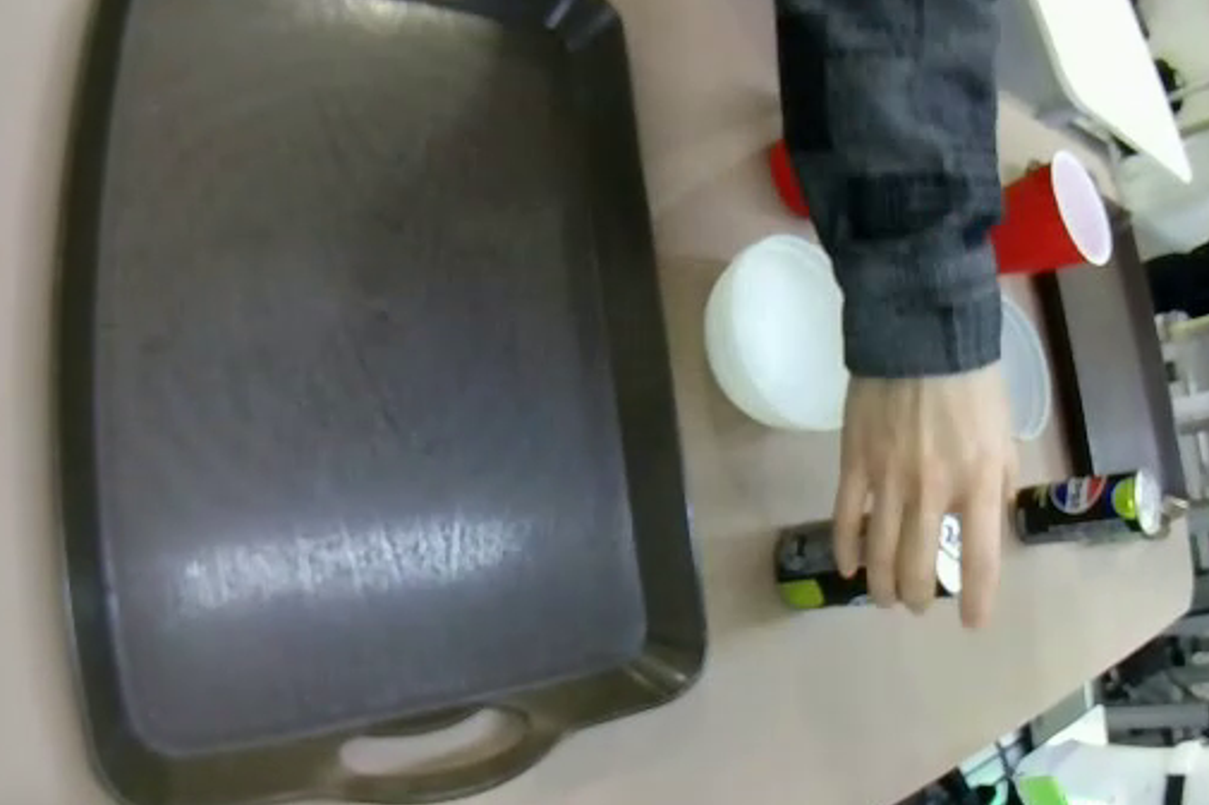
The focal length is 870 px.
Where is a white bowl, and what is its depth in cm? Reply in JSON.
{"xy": [776, 300], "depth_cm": 49.0}
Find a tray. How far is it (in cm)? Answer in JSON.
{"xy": [374, 475], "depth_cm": 35.1}
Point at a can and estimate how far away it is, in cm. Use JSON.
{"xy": [1097, 509], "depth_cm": 61.2}
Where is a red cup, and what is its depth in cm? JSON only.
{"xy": [1054, 224], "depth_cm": 59.4}
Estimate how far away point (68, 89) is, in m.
0.259
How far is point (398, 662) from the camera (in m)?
0.348
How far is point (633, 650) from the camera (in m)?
0.432
